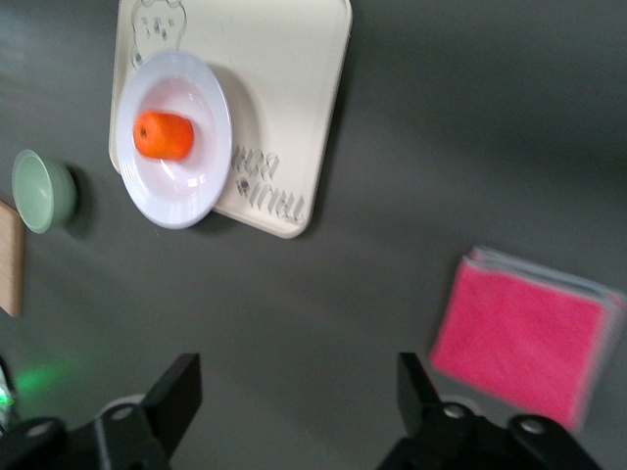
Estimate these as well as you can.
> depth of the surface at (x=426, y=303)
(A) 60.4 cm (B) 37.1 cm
B
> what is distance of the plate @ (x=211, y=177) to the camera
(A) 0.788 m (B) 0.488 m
B
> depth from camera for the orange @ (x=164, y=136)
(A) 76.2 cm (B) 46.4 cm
B
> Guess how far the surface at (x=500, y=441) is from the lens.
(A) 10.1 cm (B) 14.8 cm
A
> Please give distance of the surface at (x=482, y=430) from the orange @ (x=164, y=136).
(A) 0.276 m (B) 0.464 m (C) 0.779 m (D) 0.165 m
B
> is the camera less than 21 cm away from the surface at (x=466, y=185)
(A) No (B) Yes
A
